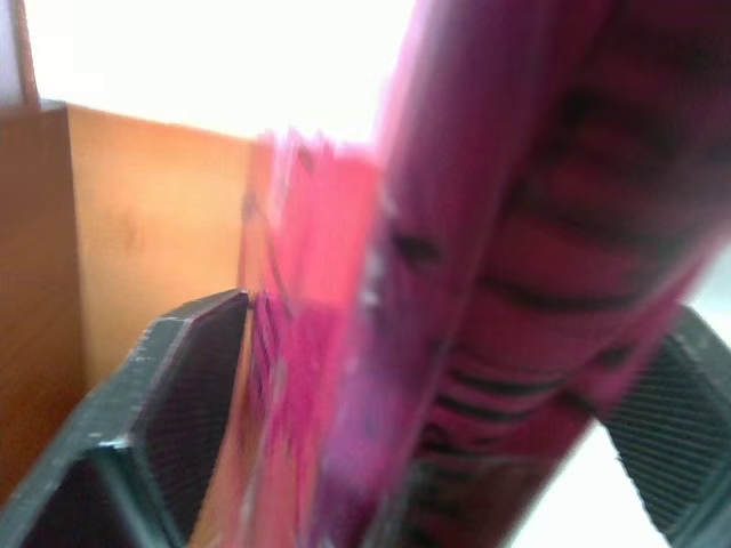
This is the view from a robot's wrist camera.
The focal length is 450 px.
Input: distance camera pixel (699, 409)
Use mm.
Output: 65
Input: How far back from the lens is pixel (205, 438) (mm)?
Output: 74
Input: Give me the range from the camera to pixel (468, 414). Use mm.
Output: 66
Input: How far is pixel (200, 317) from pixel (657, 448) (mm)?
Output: 80
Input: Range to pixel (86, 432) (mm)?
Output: 57
